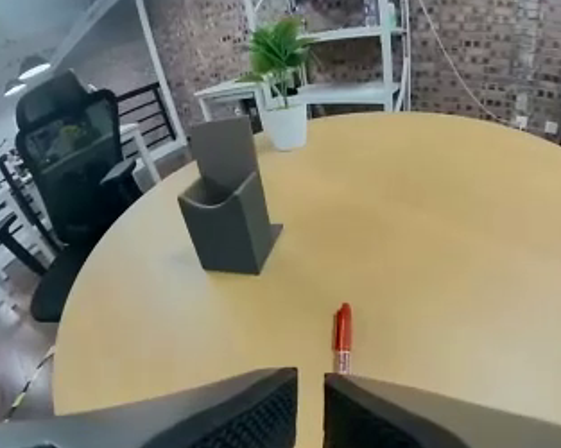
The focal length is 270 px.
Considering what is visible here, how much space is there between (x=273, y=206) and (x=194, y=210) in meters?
0.151

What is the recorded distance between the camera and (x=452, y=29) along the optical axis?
142.0 centimetres

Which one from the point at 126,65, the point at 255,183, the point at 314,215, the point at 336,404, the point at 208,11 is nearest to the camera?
the point at 336,404

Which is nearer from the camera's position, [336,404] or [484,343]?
[336,404]

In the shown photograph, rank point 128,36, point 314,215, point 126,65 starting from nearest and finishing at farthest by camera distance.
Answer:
1. point 314,215
2. point 128,36
3. point 126,65

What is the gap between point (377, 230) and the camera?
1.021 ft

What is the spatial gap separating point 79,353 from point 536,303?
474 millimetres

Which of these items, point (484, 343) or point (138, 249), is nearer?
point (484, 343)

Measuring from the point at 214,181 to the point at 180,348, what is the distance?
0.182 meters

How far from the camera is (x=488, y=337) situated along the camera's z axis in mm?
168

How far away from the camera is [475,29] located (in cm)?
132.6

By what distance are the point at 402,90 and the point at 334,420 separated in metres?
2.141

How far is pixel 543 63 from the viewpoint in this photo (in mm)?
1155

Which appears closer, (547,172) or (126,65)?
(547,172)

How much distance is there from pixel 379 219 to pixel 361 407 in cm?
27.7

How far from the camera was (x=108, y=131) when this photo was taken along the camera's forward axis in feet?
3.361

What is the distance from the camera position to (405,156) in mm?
462

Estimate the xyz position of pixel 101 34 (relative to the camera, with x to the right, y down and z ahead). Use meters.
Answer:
(-2.890, -2.986, 3.502)

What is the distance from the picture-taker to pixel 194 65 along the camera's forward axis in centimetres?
297.4

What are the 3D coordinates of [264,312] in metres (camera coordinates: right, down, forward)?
(-0.017, 0.085, 0.252)

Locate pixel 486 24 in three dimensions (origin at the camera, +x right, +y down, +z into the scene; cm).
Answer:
(130.0, -136.0, 126.5)

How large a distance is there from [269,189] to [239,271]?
0.200 meters

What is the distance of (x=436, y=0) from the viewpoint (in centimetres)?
137.2
